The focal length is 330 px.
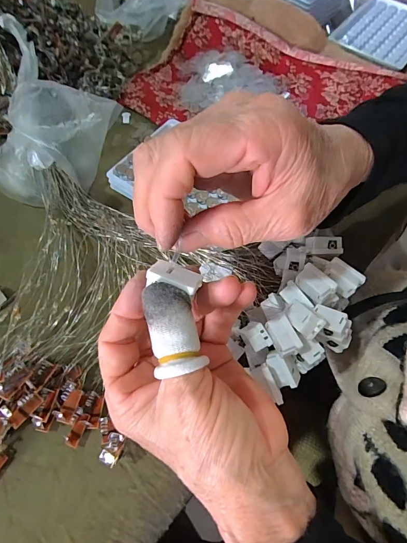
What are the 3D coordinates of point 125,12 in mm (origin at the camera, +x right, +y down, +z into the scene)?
(-89, -296, 405)

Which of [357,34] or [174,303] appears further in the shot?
[357,34]

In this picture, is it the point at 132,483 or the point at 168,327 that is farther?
the point at 132,483

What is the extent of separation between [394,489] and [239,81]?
406 mm

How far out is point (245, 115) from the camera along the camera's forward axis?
0.454 feet

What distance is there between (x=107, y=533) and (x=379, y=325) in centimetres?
26.7

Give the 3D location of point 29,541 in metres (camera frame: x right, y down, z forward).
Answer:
(-0.107, 0.166, 0.195)

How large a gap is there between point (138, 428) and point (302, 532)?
95mm

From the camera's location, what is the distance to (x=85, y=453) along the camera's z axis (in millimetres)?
219

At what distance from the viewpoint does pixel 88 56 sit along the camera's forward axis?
1.343 feet

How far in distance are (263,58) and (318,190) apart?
1.049 feet

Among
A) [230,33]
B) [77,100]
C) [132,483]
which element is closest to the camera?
[132,483]

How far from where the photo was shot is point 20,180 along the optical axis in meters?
0.309

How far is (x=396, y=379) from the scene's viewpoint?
0.251m

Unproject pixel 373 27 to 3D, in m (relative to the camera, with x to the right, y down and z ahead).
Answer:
(0.220, -0.313, 0.451)

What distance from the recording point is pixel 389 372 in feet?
0.844

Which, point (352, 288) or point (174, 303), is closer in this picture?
point (174, 303)

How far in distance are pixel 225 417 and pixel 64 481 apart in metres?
0.138

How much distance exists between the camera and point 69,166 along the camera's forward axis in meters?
0.314

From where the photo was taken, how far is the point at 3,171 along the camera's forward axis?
0.301 m

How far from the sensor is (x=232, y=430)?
14.6 cm

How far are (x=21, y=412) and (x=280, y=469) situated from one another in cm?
15.9

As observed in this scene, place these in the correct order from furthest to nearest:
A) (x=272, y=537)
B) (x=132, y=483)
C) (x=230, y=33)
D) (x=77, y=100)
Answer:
(x=230, y=33)
(x=77, y=100)
(x=132, y=483)
(x=272, y=537)
